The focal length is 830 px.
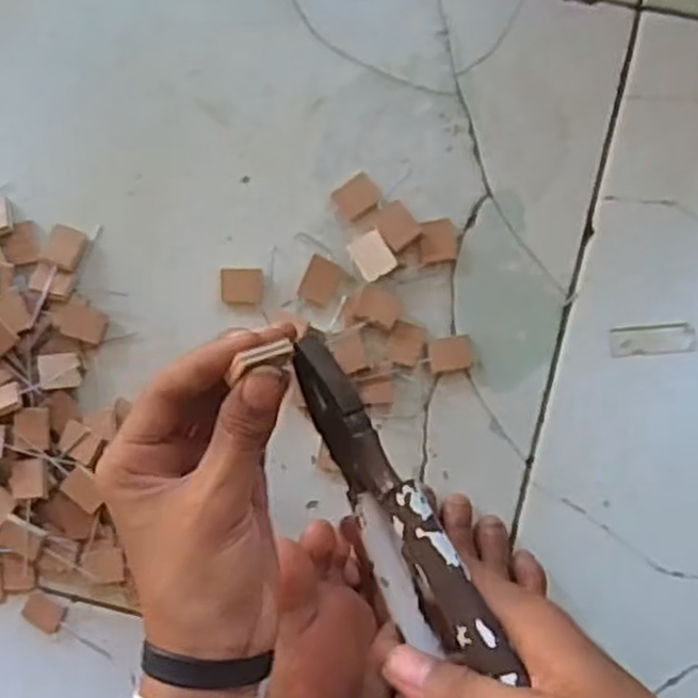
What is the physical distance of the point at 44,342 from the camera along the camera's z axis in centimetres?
47.0

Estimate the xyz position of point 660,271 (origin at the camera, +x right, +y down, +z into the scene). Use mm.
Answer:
(172, -40, 492)

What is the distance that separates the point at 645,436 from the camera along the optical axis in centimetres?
48.3

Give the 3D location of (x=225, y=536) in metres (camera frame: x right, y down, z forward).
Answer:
(-0.050, 0.076, 0.321)

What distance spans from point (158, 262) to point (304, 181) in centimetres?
9.6

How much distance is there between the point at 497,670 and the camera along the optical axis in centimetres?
29.8

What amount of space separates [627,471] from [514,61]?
24.1 centimetres

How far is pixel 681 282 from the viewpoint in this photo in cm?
49.1

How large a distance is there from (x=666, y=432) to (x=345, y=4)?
0.303 meters

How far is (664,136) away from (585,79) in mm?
54

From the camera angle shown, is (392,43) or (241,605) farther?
(392,43)

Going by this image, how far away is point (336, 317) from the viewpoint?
1.554 ft

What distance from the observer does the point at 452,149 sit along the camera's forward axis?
48.9 centimetres

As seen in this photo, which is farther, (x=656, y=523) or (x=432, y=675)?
(x=656, y=523)

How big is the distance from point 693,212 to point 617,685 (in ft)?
0.966

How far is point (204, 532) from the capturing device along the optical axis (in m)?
0.316

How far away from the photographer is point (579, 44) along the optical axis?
1.635 ft

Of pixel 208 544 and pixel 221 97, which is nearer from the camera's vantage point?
pixel 208 544

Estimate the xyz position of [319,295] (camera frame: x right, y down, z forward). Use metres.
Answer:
(-0.019, -0.028, 0.482)

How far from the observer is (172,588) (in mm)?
317

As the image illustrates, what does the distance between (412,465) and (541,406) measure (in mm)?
80
